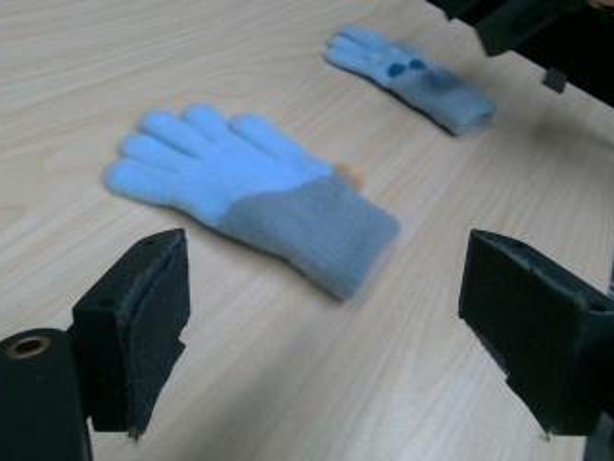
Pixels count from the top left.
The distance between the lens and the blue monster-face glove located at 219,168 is 19.8 cm.
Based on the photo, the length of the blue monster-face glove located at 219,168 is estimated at 13.1 cm.
